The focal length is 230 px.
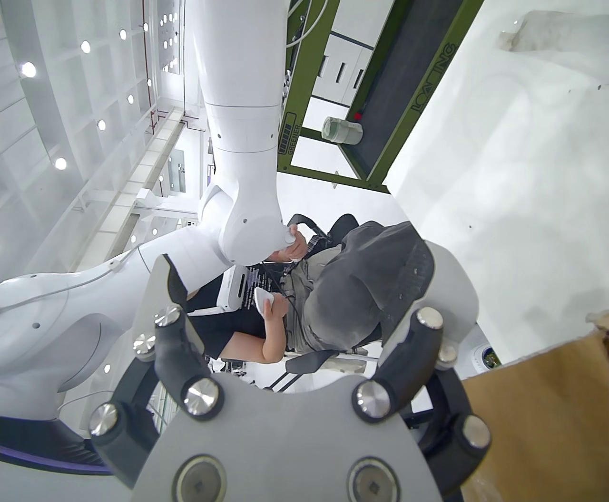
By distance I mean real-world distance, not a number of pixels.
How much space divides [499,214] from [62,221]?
5.869m

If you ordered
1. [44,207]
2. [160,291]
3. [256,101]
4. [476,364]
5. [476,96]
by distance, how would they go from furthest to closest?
[44,207] → [476,364] → [476,96] → [256,101] → [160,291]

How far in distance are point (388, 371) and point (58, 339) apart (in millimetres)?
323

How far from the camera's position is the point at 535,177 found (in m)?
0.200

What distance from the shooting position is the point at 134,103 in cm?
543.2

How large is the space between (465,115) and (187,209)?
6.036 m

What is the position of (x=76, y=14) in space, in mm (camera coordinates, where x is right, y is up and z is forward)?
(-4011, 4168, 3533)

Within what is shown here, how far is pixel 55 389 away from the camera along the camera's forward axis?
22.6 cm

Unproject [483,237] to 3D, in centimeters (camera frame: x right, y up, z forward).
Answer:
(21.7, 0.3, 24.8)

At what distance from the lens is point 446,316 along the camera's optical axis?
2.91 inches

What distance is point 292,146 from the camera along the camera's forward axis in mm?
600

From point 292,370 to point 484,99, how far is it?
0.832m

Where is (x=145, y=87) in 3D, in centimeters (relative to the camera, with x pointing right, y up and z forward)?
(-385.2, 394.2, 554.7)

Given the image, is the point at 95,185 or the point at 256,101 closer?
the point at 256,101

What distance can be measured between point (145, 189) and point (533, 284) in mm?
6397

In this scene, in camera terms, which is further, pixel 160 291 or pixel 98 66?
pixel 98 66

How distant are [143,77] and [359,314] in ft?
24.952

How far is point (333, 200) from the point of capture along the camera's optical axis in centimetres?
190.4

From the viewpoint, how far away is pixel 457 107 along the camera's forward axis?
0.286 metres

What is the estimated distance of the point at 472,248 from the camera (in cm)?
26.0

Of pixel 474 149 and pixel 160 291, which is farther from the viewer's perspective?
pixel 474 149

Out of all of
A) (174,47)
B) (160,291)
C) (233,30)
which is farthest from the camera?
(174,47)

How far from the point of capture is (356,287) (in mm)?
588
